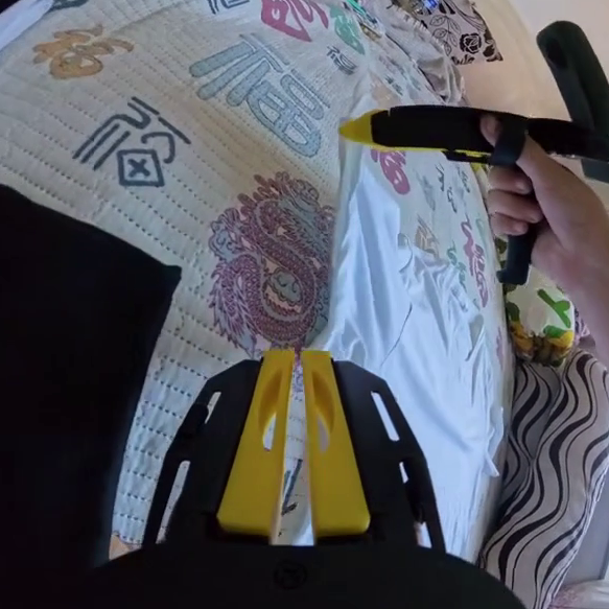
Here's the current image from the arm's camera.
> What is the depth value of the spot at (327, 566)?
That's 41 millimetres.
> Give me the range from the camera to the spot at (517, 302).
Maybe 1037 millimetres.
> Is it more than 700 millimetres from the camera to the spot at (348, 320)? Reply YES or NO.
NO.
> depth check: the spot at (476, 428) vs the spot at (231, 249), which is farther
Probably the spot at (476, 428).
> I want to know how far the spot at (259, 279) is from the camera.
Approximately 231 millimetres.
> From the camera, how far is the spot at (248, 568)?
It's about 40 millimetres away.
